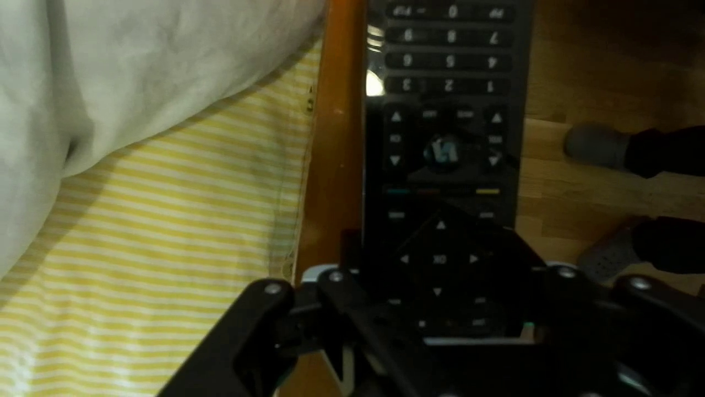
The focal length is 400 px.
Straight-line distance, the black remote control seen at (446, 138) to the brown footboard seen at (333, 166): fifty-one millimetres.
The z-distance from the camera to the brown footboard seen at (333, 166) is one hundred seventy-six millimetres.
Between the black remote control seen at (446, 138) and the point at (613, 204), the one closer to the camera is the black remote control seen at (446, 138).
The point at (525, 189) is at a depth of one thousand two hundred forty-one millimetres.
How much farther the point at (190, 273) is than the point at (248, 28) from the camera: sixty-seven millimetres.
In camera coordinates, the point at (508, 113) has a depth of one hundred forty-nine millimetres.
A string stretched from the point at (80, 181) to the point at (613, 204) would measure one thousand four hundred forty-nine millimetres.
